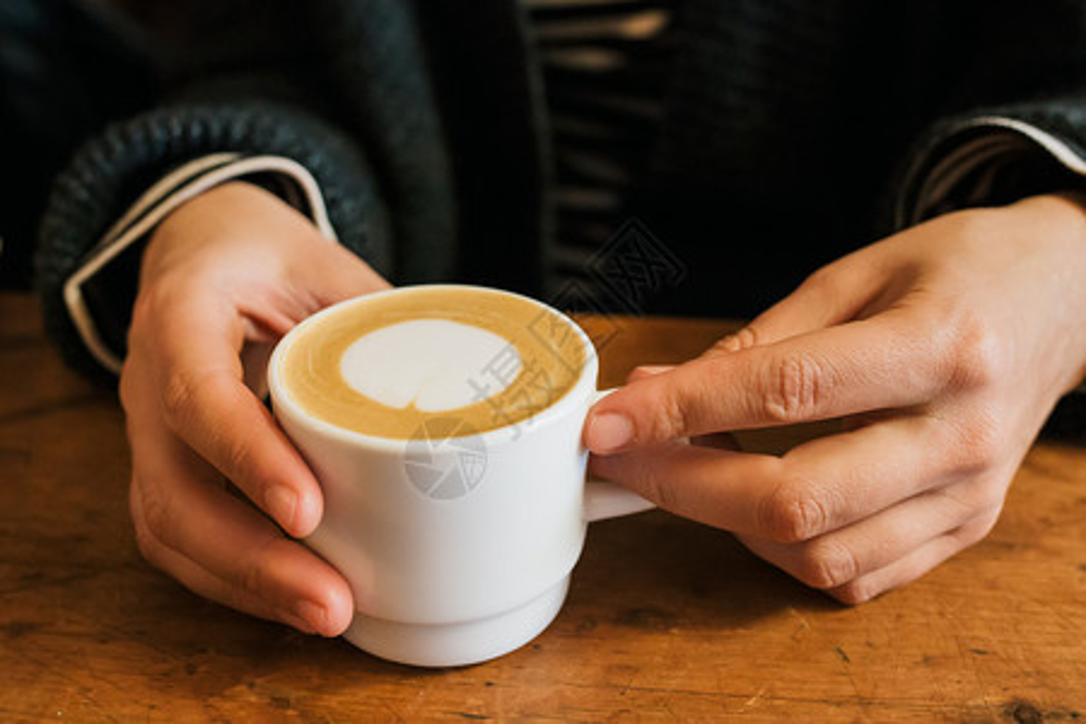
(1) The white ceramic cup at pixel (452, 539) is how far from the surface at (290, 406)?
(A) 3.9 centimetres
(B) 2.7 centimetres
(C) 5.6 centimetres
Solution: C
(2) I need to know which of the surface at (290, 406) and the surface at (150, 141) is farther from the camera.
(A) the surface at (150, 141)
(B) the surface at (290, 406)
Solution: A
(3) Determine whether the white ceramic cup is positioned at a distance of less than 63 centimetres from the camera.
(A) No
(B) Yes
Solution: B
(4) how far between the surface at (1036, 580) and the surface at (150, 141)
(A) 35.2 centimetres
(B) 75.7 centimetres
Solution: A
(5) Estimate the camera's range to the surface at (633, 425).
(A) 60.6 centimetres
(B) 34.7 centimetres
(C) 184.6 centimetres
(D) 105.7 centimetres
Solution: B
